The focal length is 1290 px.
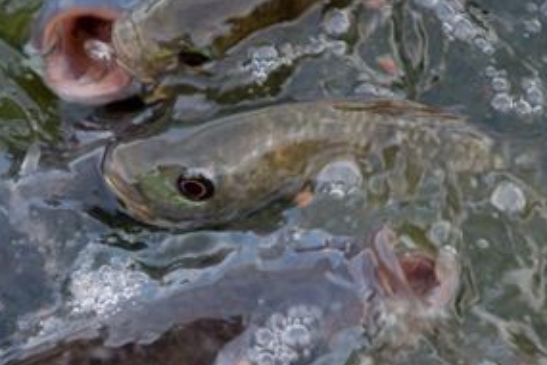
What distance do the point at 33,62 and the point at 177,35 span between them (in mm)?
471

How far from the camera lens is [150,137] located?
3092 mm

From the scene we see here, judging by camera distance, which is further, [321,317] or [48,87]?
[48,87]

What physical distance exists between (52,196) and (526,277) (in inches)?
46.0

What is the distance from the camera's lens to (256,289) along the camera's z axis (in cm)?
278

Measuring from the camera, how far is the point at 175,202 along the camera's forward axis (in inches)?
121

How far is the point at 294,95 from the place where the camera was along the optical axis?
344cm

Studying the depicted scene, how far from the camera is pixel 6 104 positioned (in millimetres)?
3433

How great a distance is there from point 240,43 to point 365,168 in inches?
20.6

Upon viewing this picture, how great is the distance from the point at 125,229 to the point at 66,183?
0.20 meters

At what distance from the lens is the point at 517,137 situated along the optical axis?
3.36 meters

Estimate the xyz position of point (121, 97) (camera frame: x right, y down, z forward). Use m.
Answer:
(-0.39, -0.22, 3.32)

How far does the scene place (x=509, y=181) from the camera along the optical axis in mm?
3263

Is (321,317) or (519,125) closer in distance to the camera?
(321,317)

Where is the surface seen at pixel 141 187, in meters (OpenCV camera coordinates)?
(-0.31, 0.01, 3.06)

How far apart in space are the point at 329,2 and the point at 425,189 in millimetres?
648

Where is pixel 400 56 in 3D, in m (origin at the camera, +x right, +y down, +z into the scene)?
(0.34, -0.34, 3.56)

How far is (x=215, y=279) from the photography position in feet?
9.21

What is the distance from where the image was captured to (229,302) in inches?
109

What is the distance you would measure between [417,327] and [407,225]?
0.30 m
